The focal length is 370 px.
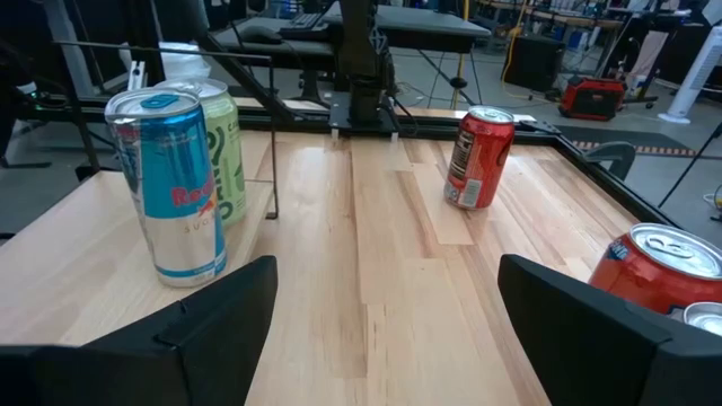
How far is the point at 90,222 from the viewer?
331 mm

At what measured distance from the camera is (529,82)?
4.26 m

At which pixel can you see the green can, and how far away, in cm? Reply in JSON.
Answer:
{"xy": [222, 148], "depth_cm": 29.3}

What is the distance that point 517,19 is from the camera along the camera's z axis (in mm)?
4573

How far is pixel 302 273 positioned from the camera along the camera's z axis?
0.36 m

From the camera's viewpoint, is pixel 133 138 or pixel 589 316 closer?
pixel 589 316

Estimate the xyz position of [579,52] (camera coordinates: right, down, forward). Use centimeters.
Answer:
(274.0, -189.3, 448.2)

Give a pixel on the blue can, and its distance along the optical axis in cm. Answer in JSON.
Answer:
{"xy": [170, 186], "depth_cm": 22.3}

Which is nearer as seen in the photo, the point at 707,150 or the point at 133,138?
the point at 133,138

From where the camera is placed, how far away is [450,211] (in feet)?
1.56

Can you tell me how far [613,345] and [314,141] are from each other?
23.38 inches

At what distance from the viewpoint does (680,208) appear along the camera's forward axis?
2.24 metres

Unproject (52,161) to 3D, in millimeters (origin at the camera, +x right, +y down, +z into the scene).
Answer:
(-1726, -247, 2047)

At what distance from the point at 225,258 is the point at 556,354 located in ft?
0.85

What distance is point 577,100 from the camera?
3.49m

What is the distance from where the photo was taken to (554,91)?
401.6 centimetres

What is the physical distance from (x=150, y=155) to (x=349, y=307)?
0.20 meters

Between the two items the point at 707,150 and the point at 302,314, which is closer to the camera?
the point at 302,314

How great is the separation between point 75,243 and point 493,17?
5535 millimetres
